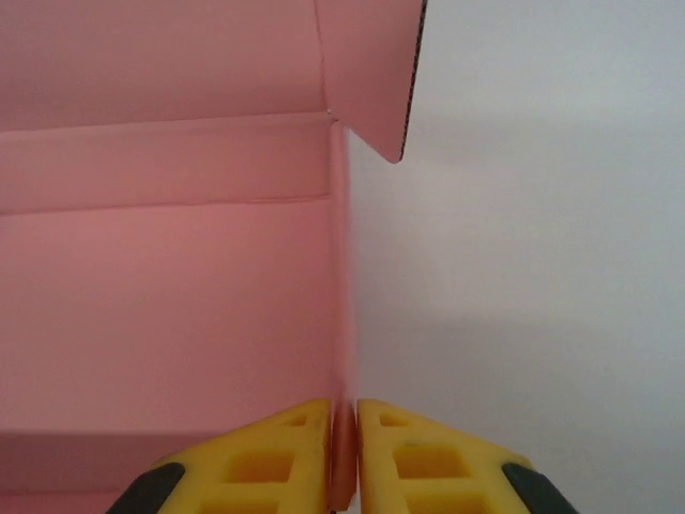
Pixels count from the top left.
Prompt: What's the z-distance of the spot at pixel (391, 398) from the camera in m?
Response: 0.130 m

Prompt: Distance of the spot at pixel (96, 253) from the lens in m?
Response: 0.158 m

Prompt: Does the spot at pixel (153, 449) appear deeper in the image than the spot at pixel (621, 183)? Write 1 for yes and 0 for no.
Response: 0

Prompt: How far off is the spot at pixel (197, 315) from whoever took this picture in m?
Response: 0.145 m

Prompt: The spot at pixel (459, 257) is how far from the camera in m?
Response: 0.149 m

